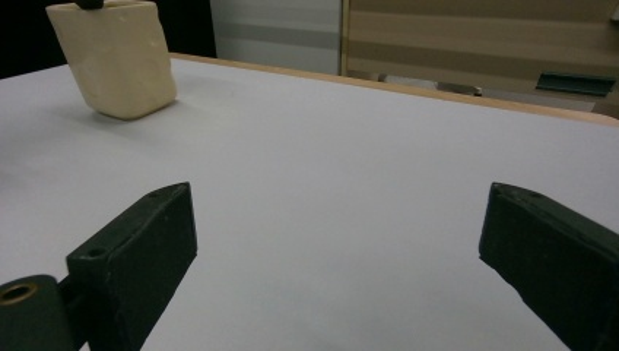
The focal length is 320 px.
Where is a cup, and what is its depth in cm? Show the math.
Position in the image: (117, 59)
Opposite edges: (71, 68), (165, 42)
Span in the image = sqrt((165 - 71)**2 + (68 - 42)**2) = 98 px
Real span ~ 10.0 cm
Distance = focal length * real span / span in the image = 320 * 10.0 / 98 = 32.7 cm
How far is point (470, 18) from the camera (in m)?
1.19
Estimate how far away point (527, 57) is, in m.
1.18
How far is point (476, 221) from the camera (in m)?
0.21
